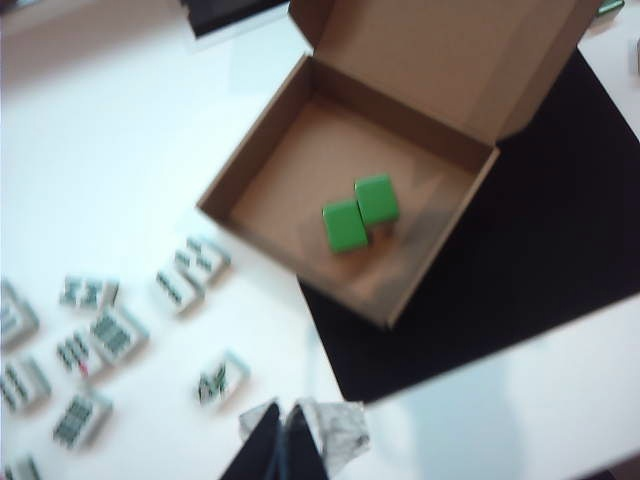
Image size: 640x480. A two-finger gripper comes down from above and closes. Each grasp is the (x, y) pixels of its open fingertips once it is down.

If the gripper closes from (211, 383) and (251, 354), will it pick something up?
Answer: No

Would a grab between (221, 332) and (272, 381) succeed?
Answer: No

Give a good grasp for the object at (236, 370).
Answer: [[201, 361], [240, 404]]

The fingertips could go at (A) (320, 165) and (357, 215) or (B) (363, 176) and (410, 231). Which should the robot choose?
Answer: B

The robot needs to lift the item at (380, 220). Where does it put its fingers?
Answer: [[340, 199], [383, 249]]

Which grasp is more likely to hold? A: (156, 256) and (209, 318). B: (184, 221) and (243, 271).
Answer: A

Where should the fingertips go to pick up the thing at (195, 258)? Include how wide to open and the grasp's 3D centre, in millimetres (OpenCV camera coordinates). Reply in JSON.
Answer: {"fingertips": [[168, 254], [217, 297]], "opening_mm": 68, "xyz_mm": [-132, 33, 443]}

